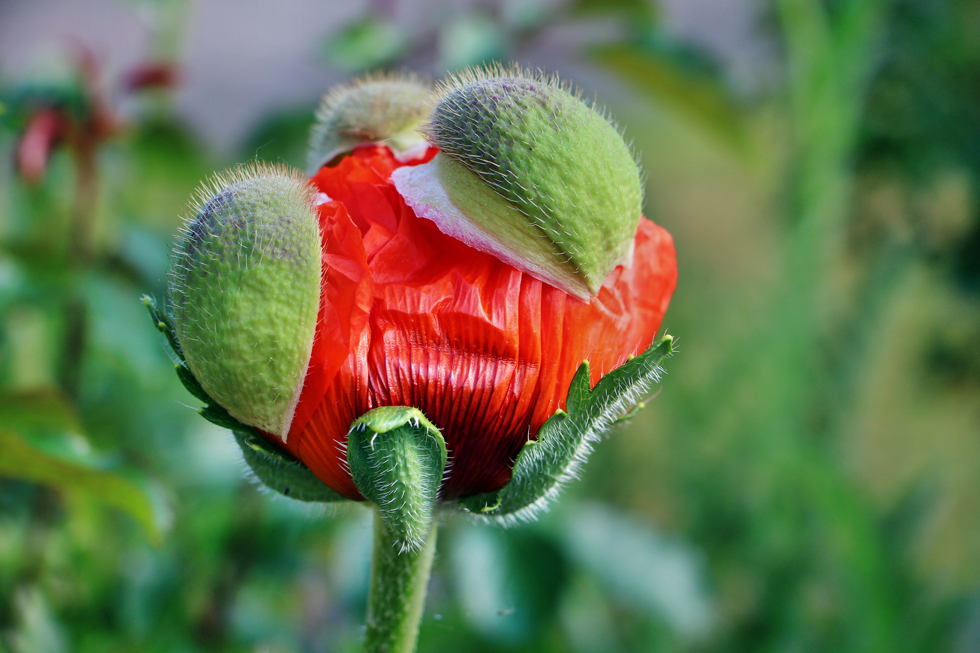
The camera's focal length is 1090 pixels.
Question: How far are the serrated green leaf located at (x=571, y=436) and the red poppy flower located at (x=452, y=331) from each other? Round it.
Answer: 2 cm

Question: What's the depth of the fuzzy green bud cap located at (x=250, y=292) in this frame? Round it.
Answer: 12 cm

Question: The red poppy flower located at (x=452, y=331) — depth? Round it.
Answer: 12 cm

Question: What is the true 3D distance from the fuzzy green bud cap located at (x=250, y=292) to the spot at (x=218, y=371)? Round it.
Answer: 1 cm

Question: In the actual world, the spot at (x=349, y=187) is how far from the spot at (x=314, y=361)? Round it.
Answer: 2 cm

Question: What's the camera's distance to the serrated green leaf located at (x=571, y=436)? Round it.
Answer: 12 cm

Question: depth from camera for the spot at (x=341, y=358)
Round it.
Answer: 12 cm

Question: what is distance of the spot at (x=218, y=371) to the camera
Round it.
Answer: 12 cm

